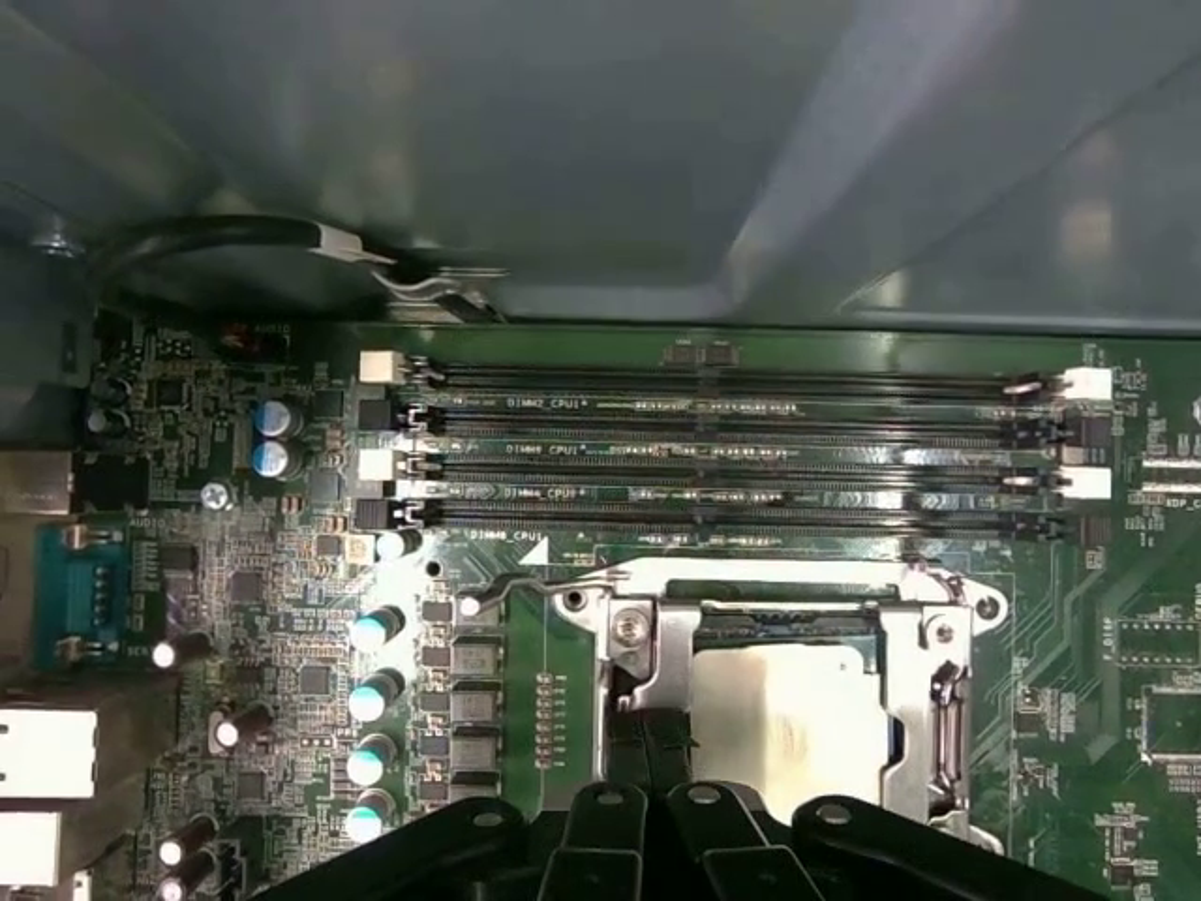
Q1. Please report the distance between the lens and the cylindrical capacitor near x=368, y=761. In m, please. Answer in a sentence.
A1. The camera is 0.160 meters from the cylindrical capacitor near x=368, y=761.

